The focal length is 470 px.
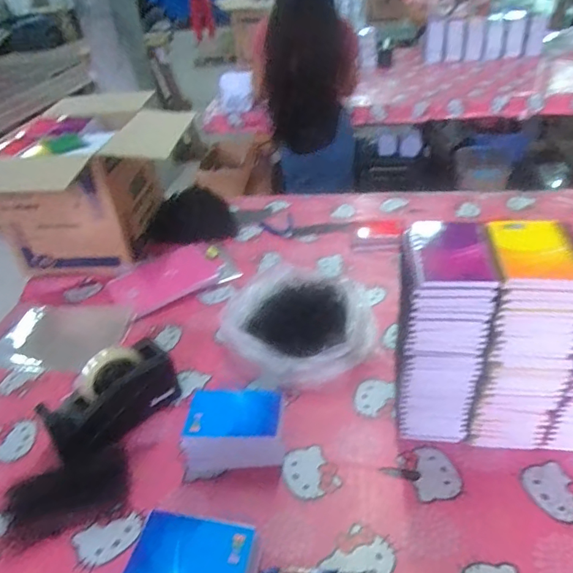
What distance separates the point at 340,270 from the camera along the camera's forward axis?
1046 mm

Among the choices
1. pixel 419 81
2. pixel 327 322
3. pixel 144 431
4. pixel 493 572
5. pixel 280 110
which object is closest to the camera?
pixel 493 572

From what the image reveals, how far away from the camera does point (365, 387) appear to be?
769 mm

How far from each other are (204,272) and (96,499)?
1.683 feet

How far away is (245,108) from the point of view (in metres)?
2.314

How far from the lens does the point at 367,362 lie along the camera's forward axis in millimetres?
803

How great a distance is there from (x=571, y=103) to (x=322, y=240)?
1.571 metres

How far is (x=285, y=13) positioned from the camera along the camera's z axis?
187.1 cm

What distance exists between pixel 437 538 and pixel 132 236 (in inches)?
35.35

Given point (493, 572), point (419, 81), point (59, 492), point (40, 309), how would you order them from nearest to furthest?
point (493, 572)
point (59, 492)
point (40, 309)
point (419, 81)

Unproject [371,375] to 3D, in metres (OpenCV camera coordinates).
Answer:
(0.144, 0.150, 0.789)

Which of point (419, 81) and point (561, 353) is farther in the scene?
point (419, 81)

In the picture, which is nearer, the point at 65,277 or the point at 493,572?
the point at 493,572

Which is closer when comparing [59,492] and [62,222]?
[59,492]

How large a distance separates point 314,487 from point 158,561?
22.0 cm

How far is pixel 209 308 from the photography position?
3.269 ft

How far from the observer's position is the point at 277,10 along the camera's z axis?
1887mm

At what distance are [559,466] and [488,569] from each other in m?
0.184

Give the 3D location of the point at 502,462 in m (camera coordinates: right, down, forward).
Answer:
(0.297, 0.241, 0.642)

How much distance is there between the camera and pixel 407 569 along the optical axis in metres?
0.542

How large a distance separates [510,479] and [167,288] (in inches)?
28.80

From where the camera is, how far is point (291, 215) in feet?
4.242

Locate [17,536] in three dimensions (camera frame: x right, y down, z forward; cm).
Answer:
(-35.5, 33.0, 61.6)
